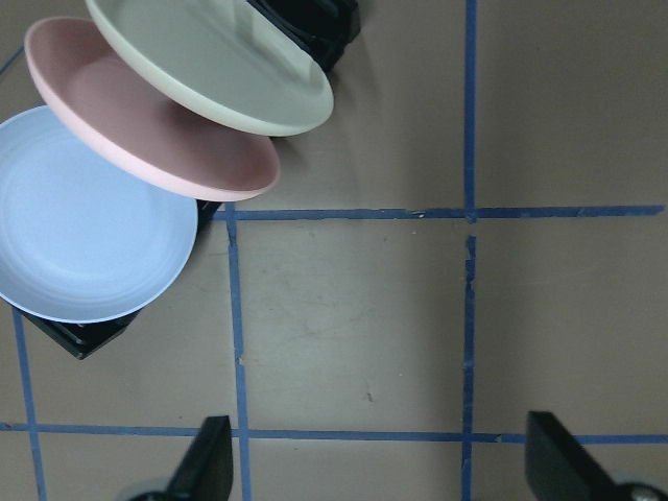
What's the camera depth reading for the spot at pixel <317, 184>?
[A] 26.9cm [B] 48.3cm
=> B
How far from the camera would you say the spot at pixel <185, 85> is?
[A] 29.9cm [B] 61.5cm [C] 126.6cm
=> A
Give the depth of the spot at pixel <552, 431> relative to the camera.
[A] 13.1cm [B] 26.1cm
=> A
